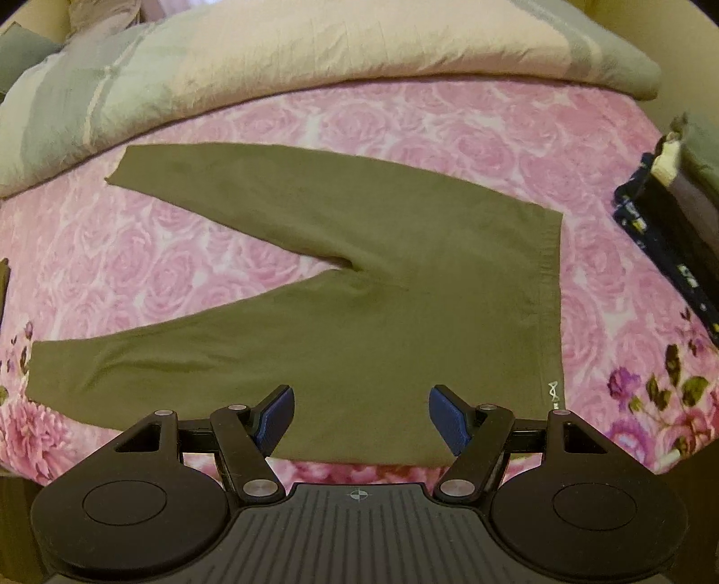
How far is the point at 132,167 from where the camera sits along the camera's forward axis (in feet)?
1.744

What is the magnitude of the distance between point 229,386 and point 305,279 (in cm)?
15.5

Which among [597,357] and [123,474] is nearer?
[123,474]

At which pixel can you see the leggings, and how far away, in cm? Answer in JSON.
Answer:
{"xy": [382, 324], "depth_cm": 36.6}

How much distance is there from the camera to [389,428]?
332 mm

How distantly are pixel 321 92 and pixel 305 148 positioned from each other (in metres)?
0.169

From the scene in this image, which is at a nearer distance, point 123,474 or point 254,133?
point 123,474

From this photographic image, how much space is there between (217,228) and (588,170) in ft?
2.024

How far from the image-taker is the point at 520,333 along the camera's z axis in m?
0.348

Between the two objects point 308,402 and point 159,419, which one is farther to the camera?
point 308,402

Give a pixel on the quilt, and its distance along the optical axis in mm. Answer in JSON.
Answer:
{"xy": [314, 45], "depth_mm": 498}

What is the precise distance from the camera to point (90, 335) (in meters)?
0.408

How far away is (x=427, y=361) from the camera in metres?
0.351

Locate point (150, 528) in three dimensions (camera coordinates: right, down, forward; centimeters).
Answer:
(-3.6, 3.7, 4.0)

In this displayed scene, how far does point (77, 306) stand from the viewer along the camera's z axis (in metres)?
0.430

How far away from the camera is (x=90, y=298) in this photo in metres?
0.432

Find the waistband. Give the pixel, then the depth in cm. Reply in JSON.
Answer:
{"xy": [550, 306], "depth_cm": 35.8}

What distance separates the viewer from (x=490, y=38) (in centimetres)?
46.7

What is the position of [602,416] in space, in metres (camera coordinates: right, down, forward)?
(0.292, 0.125, 0.313)

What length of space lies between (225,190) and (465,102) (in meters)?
0.454
